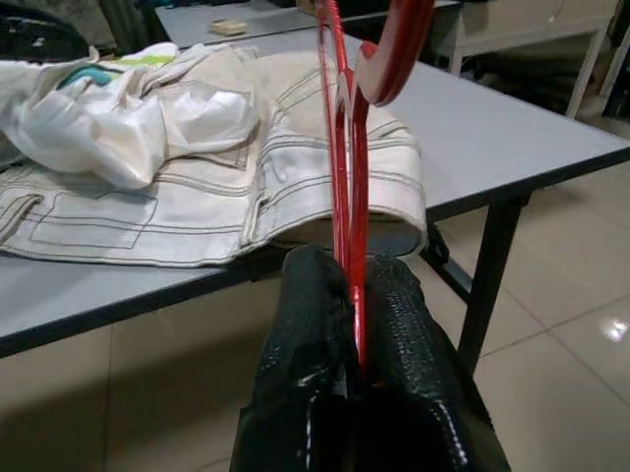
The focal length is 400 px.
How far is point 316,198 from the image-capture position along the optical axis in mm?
233

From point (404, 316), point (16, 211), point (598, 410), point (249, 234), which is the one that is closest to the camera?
point (404, 316)

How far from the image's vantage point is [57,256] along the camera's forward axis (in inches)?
10.77

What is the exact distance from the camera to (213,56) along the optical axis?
507mm

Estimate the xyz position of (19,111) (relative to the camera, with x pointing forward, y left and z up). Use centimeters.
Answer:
(31.9, 23.3, 9.8)

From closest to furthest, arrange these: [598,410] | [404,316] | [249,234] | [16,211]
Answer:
[404,316], [249,234], [16,211], [598,410]

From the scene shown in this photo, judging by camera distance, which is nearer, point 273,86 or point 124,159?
point 124,159

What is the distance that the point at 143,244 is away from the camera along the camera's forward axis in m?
0.274

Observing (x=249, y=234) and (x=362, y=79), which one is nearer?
(x=362, y=79)

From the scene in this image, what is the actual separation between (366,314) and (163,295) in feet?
0.692

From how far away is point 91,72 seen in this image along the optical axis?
1.264ft

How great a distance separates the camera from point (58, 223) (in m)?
0.289

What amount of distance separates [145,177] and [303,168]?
0.404 ft

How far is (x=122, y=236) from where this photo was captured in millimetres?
279

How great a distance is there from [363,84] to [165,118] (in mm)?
308

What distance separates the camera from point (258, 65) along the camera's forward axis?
469 mm

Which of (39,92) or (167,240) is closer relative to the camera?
(167,240)

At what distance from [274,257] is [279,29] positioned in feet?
2.510

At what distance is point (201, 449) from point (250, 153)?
722 millimetres

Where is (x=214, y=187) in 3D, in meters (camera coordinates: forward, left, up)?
(0.322, 0.079, 0.038)

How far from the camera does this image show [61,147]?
0.987ft

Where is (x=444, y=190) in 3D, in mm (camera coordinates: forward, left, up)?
(316, -105, 35)

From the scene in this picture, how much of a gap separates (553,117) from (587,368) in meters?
0.738
